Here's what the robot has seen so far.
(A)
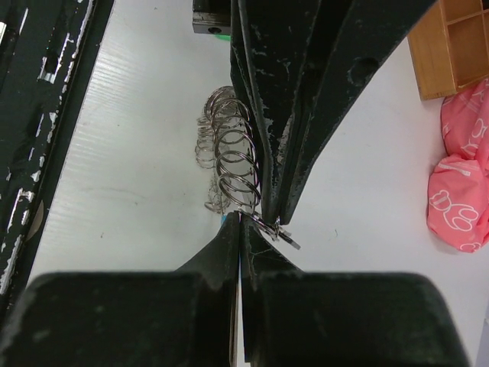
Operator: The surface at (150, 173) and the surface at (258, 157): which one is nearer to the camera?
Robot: the surface at (258, 157)
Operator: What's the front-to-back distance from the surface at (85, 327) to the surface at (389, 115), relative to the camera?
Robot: 0.372 metres
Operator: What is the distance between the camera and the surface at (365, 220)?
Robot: 0.394 metres
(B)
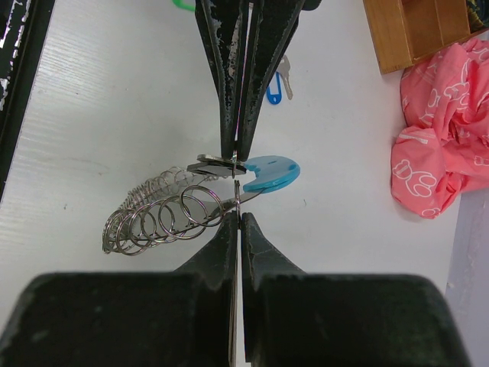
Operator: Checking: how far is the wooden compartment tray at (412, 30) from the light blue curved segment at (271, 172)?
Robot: 0.447 metres
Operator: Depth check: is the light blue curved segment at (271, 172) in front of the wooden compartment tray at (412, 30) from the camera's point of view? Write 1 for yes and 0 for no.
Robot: 1
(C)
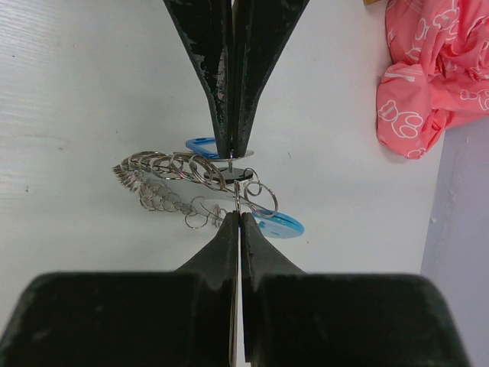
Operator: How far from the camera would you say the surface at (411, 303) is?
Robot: 0.032 metres
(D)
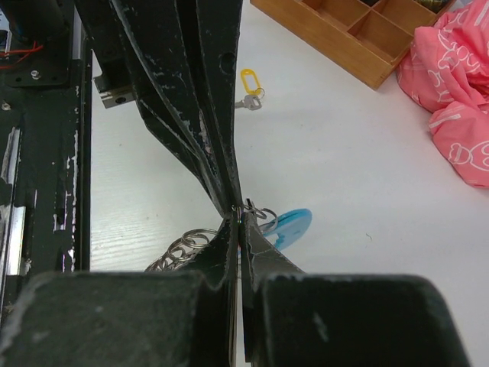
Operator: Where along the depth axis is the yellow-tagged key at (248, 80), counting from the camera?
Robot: 0.424 metres
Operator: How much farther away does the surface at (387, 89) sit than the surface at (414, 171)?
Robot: 0.060 metres
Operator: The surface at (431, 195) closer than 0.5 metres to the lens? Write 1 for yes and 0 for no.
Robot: 1
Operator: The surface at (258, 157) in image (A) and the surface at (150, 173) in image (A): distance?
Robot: 0.161 metres
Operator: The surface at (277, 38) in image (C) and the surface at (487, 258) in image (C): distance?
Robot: 0.642 metres
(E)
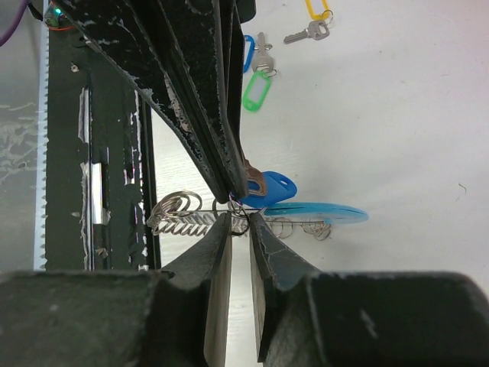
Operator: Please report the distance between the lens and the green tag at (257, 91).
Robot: 0.332 metres
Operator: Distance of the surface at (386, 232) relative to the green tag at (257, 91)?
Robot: 0.198 metres
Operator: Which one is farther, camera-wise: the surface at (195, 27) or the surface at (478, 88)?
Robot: the surface at (478, 88)
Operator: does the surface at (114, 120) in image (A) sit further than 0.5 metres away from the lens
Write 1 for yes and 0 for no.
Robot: 0
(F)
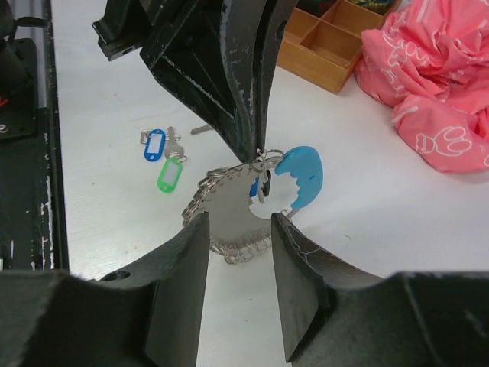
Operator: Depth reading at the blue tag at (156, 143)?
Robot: 0.392 metres
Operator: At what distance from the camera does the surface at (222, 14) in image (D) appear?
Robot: 0.115 metres
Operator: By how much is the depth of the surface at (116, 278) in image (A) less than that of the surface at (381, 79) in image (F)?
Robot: 0.392 metres
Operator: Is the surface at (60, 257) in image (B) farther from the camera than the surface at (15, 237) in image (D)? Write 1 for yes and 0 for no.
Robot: 0
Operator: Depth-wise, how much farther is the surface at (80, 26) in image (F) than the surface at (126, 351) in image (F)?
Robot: 0.450 metres
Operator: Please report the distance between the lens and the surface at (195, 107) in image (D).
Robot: 0.133 metres
